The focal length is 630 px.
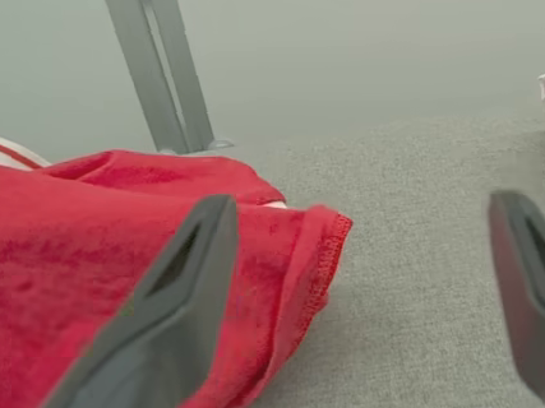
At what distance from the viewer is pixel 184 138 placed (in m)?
0.82

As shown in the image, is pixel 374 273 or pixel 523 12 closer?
pixel 374 273

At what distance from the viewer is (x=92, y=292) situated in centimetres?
23.7

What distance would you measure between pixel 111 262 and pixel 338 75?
1.879 ft

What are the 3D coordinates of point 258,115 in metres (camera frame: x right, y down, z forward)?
(-0.017, -0.112, 0.795)

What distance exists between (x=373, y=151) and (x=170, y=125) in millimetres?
432

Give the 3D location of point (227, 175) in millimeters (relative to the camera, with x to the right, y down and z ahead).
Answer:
(-21, -14, 309)

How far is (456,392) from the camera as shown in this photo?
0.801ft

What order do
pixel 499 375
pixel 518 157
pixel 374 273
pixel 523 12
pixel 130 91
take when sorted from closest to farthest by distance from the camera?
pixel 499 375
pixel 374 273
pixel 518 157
pixel 523 12
pixel 130 91

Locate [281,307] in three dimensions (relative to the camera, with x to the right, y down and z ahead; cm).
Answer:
(0.4, 3.8, 23.3)

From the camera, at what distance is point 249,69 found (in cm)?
76.4

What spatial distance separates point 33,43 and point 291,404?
64.1 cm

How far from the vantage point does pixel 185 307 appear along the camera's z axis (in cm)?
8.7

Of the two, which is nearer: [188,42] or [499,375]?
[499,375]

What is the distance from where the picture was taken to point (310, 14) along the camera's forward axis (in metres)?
0.72

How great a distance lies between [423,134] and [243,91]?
0.38m

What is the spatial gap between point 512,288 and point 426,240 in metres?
0.24

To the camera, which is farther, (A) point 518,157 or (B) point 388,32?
(B) point 388,32

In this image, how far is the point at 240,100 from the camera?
2.578 ft

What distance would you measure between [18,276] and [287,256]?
0.10 m

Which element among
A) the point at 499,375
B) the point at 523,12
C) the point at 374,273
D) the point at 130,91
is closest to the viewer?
the point at 499,375

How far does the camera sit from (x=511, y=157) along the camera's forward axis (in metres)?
0.39

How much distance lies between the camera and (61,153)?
2.720 ft
